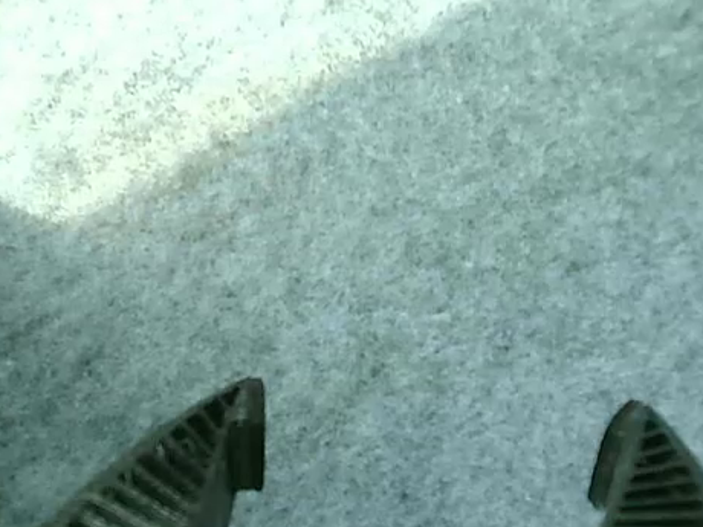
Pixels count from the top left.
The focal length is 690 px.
| 3D distance between point <560, 225> and point <615, 283> | 17 millimetres |
| range to point <324, 138> | 167 millimetres |
| range offset point <560, 225> behind point <164, 474> | 56 millimetres |
| depth to point <538, 77> | 166 millimetres |
| point <615, 283> depth (from camera) | 149 millimetres |
| camera range to point <142, 407> | 153 millimetres |
